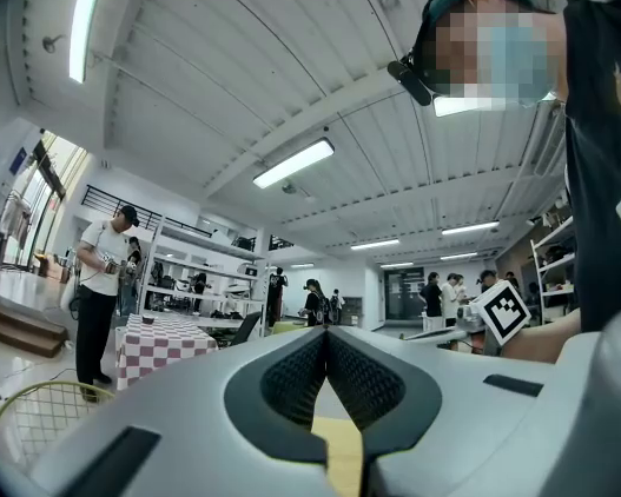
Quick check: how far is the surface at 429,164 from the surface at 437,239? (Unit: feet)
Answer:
11.1 feet.
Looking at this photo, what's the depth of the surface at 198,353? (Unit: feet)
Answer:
3.4 feet.
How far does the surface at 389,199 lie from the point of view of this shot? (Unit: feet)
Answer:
9.9 feet.
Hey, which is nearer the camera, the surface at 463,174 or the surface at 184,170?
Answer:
The surface at 463,174.
